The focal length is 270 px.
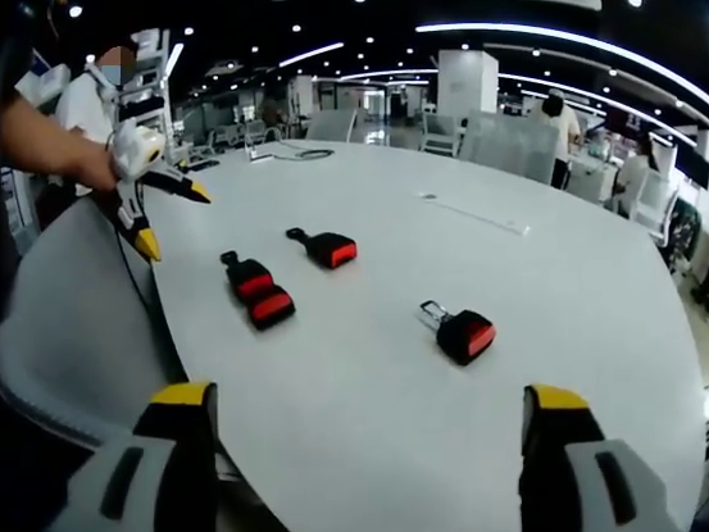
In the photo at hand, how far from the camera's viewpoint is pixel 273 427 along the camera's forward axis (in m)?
0.19

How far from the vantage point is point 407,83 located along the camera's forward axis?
534.7cm

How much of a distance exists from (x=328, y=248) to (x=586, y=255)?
0.52m

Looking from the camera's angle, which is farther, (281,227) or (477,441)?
(281,227)

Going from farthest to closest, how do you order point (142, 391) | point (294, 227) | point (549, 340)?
point (294, 227), point (549, 340), point (142, 391)

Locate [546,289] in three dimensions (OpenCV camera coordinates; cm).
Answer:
(28.7, 3.4, 33.2)

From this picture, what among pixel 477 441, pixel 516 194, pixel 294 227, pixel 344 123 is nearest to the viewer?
pixel 477 441

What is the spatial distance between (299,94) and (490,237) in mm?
6898

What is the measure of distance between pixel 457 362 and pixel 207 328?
0.28m

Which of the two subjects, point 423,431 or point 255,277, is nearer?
point 423,431

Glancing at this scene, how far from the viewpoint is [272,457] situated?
0.551 ft

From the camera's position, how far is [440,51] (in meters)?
4.10

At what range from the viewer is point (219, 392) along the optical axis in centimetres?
21.5

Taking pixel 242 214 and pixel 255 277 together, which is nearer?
pixel 255 277

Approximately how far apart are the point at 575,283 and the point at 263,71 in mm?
7627

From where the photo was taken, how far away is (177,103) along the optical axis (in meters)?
4.70

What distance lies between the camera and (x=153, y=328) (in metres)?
0.29

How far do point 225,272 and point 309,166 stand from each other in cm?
72.2

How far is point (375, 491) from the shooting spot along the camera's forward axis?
145mm

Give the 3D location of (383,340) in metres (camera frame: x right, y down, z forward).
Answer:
(0.031, 0.077, 0.274)

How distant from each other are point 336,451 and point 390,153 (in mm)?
1234

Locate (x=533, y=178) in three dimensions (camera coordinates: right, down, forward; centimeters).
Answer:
(71.0, -34.9, 86.7)

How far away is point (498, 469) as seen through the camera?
146mm
